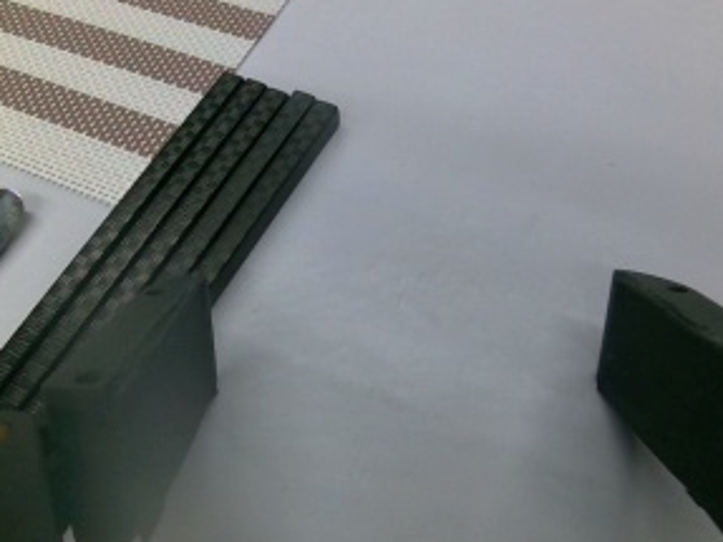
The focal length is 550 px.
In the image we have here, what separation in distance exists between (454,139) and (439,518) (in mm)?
84

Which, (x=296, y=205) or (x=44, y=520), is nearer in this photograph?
(x=44, y=520)

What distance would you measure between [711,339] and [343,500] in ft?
0.20

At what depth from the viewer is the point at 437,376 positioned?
4.07 inches

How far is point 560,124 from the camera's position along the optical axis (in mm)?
133

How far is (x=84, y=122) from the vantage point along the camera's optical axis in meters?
0.13

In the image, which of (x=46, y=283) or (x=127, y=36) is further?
(x=127, y=36)

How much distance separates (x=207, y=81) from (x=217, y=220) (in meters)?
0.05

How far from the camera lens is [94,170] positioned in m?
0.13

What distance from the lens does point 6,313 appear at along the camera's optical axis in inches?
4.32

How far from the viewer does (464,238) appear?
0.12 meters

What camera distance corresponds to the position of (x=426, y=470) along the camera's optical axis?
0.313 feet

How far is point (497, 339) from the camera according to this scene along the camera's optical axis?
0.11 meters

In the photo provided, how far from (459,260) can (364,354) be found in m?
0.03

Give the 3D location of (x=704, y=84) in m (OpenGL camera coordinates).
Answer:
(0.088, 0.048, -0.140)

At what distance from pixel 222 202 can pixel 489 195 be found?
2.32 inches

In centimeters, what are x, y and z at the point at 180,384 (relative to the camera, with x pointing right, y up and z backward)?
(-2.4, -1.5, -7.2)

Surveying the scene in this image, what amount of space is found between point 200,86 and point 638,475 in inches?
5.13

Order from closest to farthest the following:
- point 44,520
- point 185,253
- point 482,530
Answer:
point 44,520 < point 482,530 < point 185,253

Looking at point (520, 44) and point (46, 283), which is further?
point (520, 44)

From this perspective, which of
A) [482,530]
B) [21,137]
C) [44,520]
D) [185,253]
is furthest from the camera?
[21,137]

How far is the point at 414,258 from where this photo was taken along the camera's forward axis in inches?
4.56

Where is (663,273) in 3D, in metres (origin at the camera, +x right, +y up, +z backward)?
(0.063, 0.000, -0.114)
